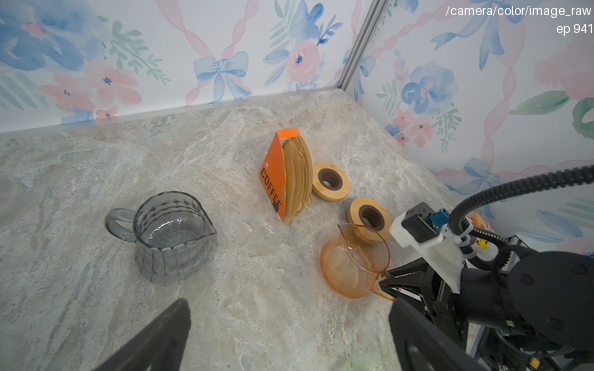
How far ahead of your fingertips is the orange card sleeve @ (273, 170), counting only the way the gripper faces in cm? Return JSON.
{"value_cm": 31.3}
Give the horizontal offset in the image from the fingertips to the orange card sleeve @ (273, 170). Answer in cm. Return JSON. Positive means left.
{"left_cm": 3.2}
